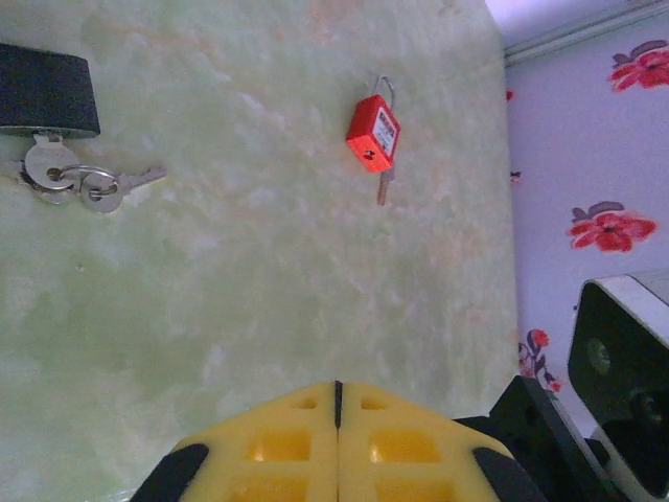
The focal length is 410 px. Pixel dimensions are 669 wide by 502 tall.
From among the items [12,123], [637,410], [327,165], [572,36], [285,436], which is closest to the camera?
[285,436]

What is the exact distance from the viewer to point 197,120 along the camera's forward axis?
204 mm

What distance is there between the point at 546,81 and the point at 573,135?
0.12 metres

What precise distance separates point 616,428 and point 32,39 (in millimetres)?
228

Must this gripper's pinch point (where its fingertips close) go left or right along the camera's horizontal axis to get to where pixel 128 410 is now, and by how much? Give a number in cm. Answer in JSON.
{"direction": "left", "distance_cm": 8.4}

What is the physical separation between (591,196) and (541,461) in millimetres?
672

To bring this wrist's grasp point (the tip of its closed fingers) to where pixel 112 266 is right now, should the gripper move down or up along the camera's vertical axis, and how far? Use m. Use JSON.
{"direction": "up", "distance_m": 0.024}

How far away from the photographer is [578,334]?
11.8 cm

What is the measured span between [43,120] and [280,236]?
0.13 meters

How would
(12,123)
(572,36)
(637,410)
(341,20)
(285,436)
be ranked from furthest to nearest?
(572,36) > (341,20) > (12,123) > (637,410) > (285,436)

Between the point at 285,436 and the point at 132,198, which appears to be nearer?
the point at 285,436

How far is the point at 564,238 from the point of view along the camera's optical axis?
2.259 feet

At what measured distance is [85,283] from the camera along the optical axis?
0.16 m

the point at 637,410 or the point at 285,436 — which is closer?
the point at 285,436

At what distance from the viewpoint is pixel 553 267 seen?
69.1 cm

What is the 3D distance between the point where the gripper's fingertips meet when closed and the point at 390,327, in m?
0.25

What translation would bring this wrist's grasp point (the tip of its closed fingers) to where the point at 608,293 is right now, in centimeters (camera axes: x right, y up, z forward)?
(6.9, 1.9, 0.8)

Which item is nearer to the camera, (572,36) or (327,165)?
(327,165)

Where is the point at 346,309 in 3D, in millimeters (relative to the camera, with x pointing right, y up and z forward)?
(8, -41, 289)

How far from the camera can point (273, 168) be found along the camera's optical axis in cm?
24.5

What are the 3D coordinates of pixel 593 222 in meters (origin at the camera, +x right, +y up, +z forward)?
(0.425, 0.047, 0.668)

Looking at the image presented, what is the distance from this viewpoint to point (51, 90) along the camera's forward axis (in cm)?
14.2

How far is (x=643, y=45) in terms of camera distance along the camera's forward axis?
0.67 m

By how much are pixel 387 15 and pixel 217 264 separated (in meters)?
0.31

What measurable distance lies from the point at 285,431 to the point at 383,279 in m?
0.27

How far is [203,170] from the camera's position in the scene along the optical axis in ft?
0.67

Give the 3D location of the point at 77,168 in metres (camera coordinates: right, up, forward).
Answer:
(-0.091, 0.029, 0.144)
